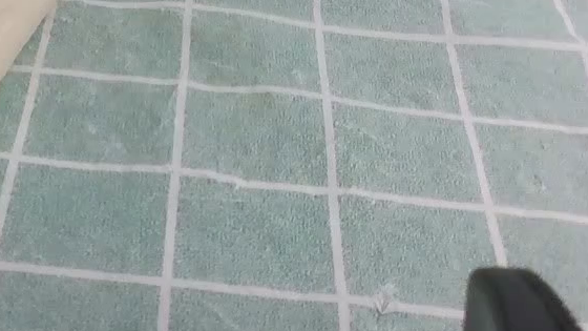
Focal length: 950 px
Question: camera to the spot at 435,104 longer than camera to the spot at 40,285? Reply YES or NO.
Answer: YES

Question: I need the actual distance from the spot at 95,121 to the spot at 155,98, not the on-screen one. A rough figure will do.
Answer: 2 centimetres

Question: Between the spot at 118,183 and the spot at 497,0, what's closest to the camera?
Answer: The spot at 118,183

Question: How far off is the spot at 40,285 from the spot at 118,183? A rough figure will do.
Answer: 4 centimetres

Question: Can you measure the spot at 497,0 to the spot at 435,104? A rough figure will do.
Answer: 7 centimetres

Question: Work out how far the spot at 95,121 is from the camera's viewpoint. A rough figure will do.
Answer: 30 centimetres

